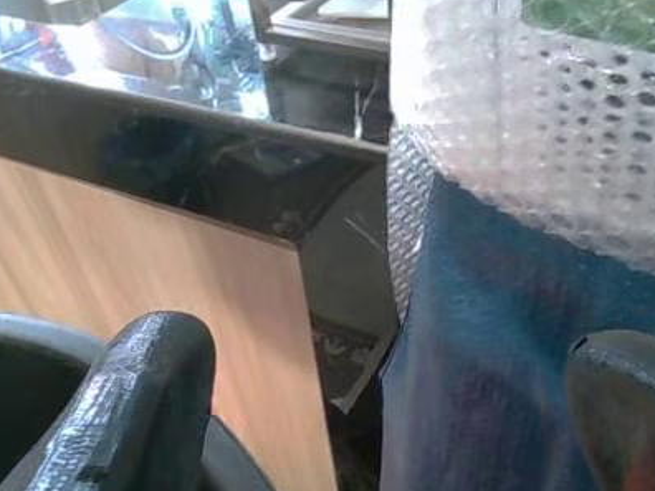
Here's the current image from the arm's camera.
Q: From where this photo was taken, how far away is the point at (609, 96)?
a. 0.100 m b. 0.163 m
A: b
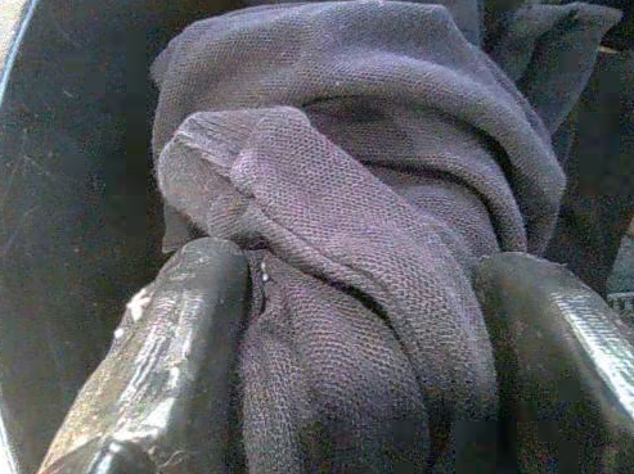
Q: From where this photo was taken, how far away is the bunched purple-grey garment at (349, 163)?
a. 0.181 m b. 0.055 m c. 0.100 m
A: c
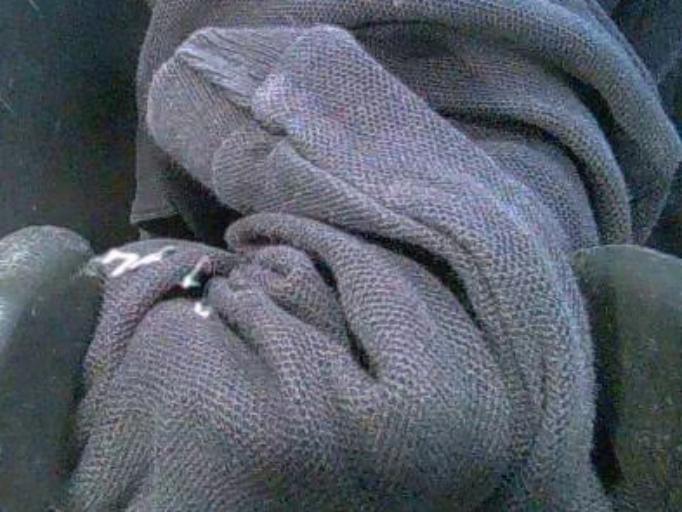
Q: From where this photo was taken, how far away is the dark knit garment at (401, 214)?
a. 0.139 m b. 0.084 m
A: b
